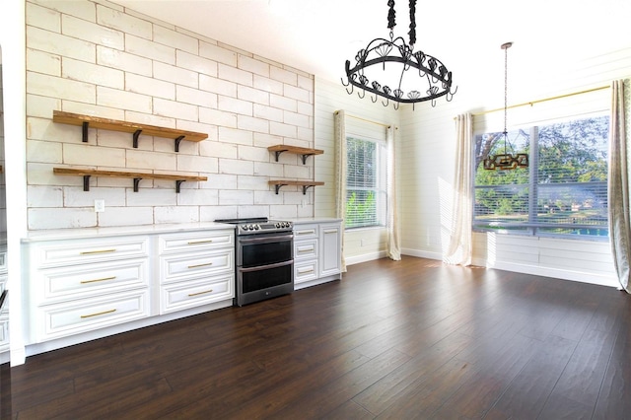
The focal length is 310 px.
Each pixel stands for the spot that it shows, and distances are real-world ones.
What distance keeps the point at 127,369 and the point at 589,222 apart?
5.68 m

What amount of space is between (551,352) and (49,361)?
3.79 metres

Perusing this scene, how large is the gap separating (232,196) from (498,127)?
175 inches

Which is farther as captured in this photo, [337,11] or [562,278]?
[562,278]

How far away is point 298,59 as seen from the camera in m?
4.46

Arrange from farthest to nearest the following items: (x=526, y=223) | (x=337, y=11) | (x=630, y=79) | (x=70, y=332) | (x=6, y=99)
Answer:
(x=526, y=223)
(x=630, y=79)
(x=337, y=11)
(x=70, y=332)
(x=6, y=99)

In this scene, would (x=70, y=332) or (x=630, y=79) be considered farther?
(x=630, y=79)

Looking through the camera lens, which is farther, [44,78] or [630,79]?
[630,79]

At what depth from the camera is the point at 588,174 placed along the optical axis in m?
4.38

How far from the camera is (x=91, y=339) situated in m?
2.64

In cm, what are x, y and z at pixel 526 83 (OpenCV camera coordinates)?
(328, -196, 484)

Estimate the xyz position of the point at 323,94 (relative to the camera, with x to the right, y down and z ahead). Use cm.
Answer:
(14, -193, 520)

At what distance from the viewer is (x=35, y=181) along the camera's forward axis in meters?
2.80

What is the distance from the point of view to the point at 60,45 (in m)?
2.93

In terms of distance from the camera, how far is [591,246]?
4.34 meters

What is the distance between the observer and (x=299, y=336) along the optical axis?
2.71 metres

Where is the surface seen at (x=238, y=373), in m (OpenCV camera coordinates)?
(-0.53, 1.12, 2.14)

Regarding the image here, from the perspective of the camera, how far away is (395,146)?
6262 mm

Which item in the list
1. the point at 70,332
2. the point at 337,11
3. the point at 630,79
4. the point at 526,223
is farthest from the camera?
the point at 526,223

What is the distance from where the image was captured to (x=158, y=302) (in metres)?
2.95

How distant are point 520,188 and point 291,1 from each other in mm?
4370

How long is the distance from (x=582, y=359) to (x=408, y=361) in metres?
1.29

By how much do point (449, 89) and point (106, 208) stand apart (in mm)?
3545
